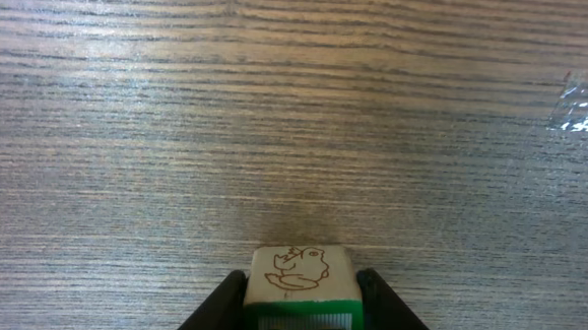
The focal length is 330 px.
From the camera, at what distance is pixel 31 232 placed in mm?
106

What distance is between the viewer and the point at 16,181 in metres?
0.103

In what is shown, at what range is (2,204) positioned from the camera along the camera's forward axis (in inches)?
4.10

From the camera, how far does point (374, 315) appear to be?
2.82 inches

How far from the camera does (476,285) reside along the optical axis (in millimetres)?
109

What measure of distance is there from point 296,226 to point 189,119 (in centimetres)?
4.6

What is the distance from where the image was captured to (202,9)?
9.4 centimetres

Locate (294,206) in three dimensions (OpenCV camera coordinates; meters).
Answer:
(0.000, 0.013, 0.104)

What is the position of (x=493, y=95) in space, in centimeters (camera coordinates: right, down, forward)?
(6.0, -2.1, 9.8)

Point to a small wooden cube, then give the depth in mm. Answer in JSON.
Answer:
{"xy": [302, 280], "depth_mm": 85}

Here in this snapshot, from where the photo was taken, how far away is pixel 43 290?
10.9cm

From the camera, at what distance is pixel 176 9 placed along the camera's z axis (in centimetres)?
9.4

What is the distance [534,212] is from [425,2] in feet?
0.248

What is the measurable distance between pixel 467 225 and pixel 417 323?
5.5 cm
